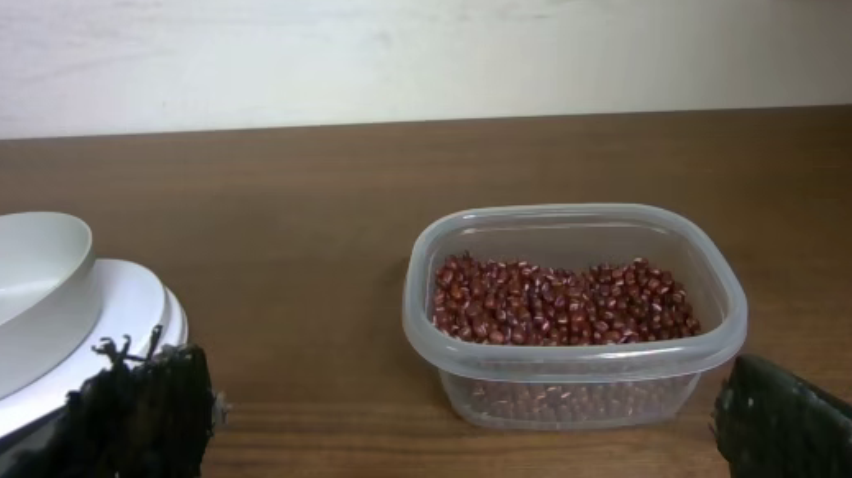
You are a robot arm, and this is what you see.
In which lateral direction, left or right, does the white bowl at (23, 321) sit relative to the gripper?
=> Hmm, left.
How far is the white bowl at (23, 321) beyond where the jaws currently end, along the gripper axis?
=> About 126 mm along the axis.
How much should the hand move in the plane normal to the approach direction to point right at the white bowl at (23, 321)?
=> Shift 213 mm to the left and 93 mm down.
